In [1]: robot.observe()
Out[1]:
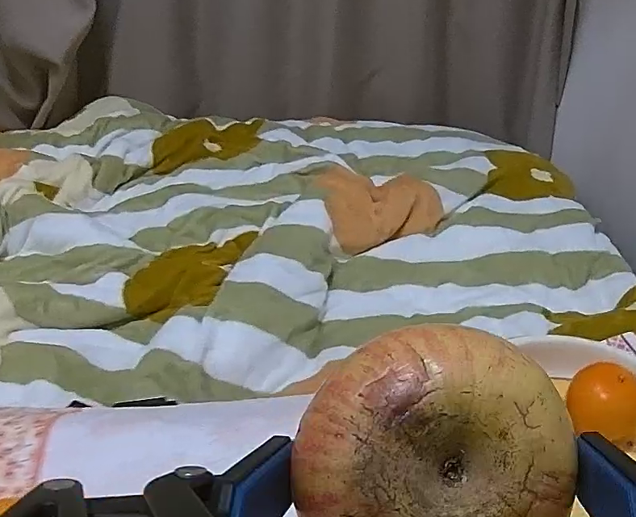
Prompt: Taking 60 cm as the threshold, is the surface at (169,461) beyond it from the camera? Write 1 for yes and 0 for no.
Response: 0

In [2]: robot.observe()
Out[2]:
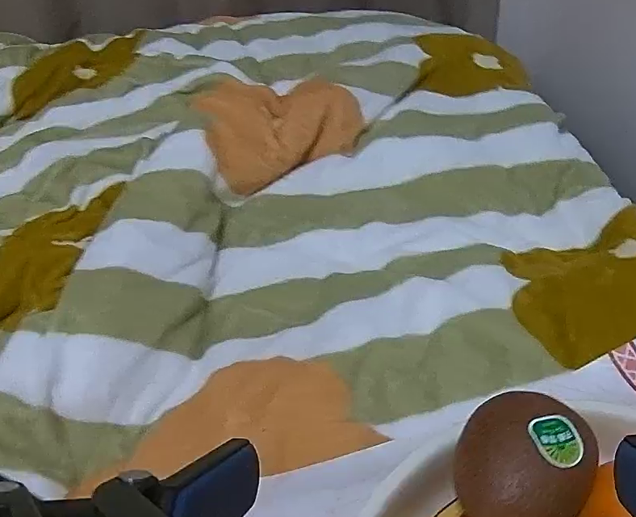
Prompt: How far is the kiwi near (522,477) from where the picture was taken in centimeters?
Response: 17.9

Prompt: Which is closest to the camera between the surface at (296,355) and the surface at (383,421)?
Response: surface at (383,421)

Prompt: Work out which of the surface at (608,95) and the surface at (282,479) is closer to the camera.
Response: surface at (282,479)

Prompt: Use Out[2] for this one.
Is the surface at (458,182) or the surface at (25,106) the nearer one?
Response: surface at (458,182)

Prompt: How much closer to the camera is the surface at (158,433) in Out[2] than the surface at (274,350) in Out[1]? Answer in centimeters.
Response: 22.6

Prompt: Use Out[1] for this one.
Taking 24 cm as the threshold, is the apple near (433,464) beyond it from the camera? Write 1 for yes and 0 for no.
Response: 0

